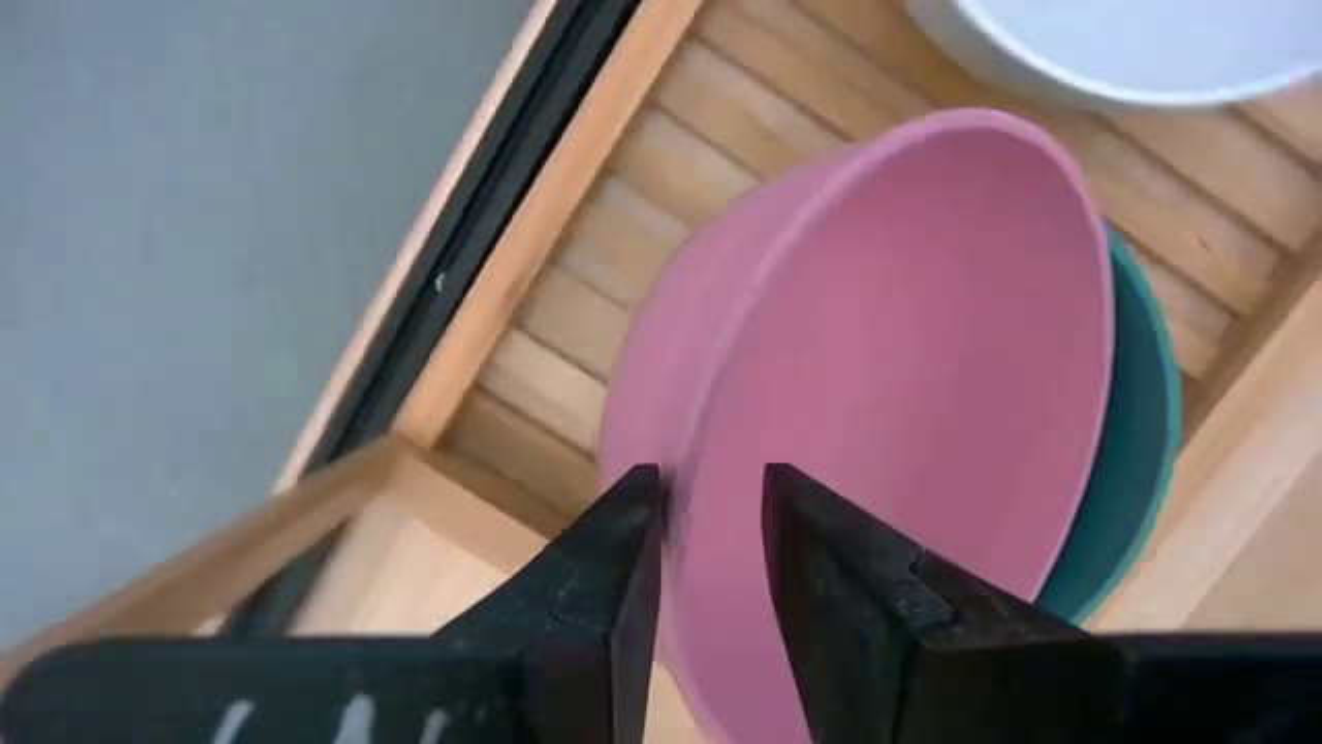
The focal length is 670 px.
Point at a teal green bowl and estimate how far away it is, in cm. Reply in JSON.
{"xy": [1141, 430], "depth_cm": 18.5}
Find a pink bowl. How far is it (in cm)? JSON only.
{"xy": [870, 342], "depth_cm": 18.6}
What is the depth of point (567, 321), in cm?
23.9
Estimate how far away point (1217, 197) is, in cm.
23.1
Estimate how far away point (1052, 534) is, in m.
0.177
